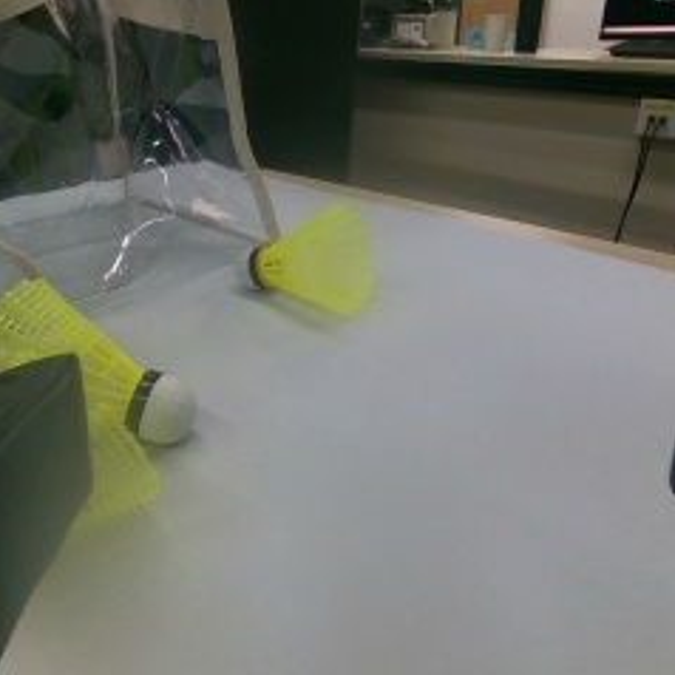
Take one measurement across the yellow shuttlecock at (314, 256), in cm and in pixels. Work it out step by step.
Real size: about 5.6 cm
Edges: (302, 298), (330, 206)
Apparent size = sqrt((330 - 302)^2 + (298 - 206)^2) = 96 px
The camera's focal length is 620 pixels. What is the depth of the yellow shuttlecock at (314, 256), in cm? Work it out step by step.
Distance from the camera = focal length * real size / apparent size = 620 * 5.6 / 96 = 36.2 cm
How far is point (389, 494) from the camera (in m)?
0.219
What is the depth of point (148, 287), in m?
0.388
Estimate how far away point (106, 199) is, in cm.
40.1
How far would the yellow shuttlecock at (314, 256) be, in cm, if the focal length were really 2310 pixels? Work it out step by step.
Distance from the camera = focal length * real size / apparent size = 2310 * 5.6 / 96 = 134.8 cm
